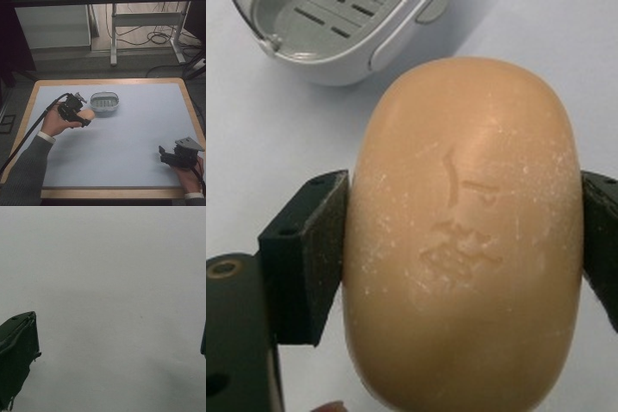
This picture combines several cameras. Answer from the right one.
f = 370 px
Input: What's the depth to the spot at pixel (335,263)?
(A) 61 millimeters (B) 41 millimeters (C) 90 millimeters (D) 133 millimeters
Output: (C)
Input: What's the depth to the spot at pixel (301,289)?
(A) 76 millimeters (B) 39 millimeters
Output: (A)
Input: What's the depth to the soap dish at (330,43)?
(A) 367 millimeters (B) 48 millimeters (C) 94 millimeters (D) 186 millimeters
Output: (D)
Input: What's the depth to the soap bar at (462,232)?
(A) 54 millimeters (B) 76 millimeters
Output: (B)
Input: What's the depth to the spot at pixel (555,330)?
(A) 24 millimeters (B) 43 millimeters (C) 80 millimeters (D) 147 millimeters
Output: (C)
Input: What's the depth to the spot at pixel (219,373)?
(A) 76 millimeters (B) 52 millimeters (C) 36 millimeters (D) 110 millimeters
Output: (B)
